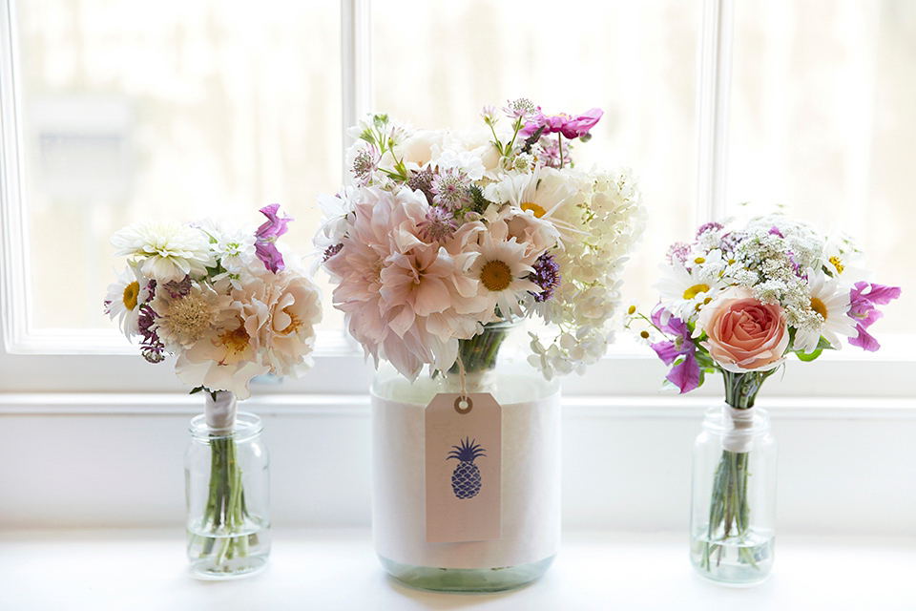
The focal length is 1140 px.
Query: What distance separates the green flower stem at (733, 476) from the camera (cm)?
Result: 94.9 cm.
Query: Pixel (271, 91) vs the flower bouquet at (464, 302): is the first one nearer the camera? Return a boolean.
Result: False
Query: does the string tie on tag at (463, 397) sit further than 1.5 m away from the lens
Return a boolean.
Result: False
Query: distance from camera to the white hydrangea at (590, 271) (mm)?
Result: 867 mm.
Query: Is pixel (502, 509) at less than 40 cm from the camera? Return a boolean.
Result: False
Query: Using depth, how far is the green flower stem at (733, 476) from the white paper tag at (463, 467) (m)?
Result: 0.229 m.
